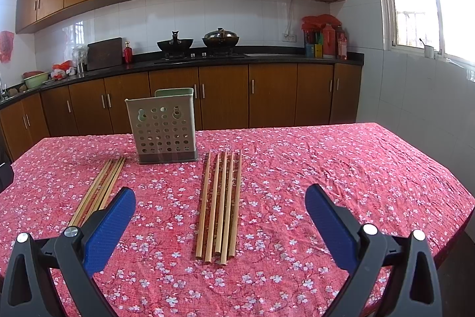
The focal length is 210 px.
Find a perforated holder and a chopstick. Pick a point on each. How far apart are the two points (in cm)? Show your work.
Perforated holder: at (163, 126), depth ≈ 38.5 cm
Chopstick: at (207, 168), depth ≈ 38.8 cm
Gap in the image plane ≈ 11.7 cm
Depth gap = 38.8 − 38.5 = 0.3 cm
Distance = √(gap in the image plane² + depth gap²) = √(11.7² + 0.3²) = 11.7 cm
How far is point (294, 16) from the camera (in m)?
1.873
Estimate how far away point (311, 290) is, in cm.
15.3
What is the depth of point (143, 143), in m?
0.400
